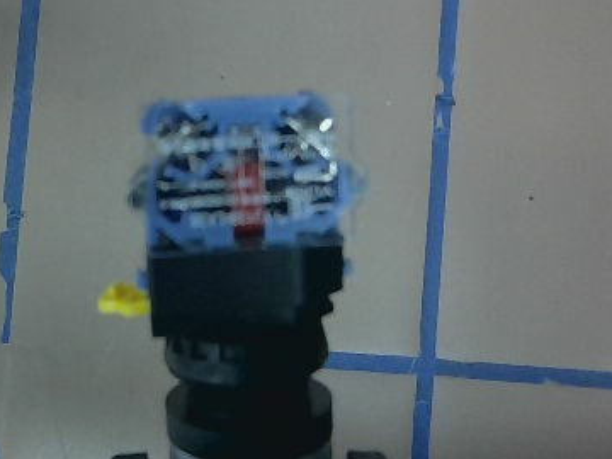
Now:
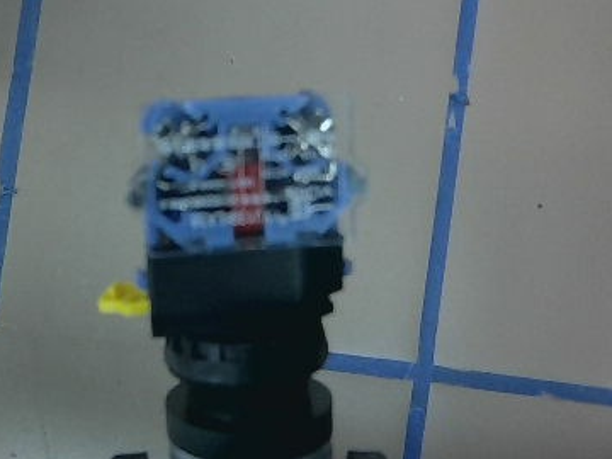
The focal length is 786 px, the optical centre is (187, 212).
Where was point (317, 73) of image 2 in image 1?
[305, 84]
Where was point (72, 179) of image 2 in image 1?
[75, 199]
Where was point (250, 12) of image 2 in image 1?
[237, 29]
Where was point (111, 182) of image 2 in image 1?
[113, 200]
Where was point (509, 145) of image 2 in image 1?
[496, 141]
